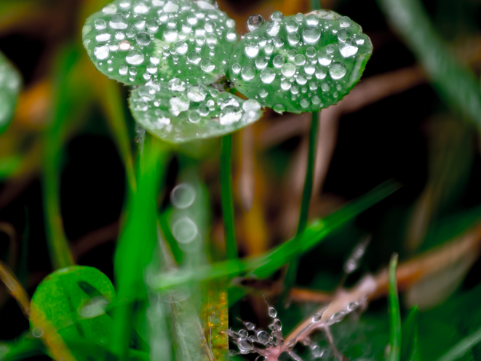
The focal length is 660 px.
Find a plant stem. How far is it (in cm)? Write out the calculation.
Position in the image: (228, 197)
Endpoints: (225, 136), (231, 258)
Size in pixels = sqrt((231 - 225)^2 + (258 - 136)^2) = 122 px
True size ≈ 1.0 cm
Depth = focal length * true size / size in pixels = 660 * 1.0 / 122 = 5.4 cm
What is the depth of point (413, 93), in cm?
8.1
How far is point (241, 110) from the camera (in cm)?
5.1
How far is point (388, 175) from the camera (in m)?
0.076
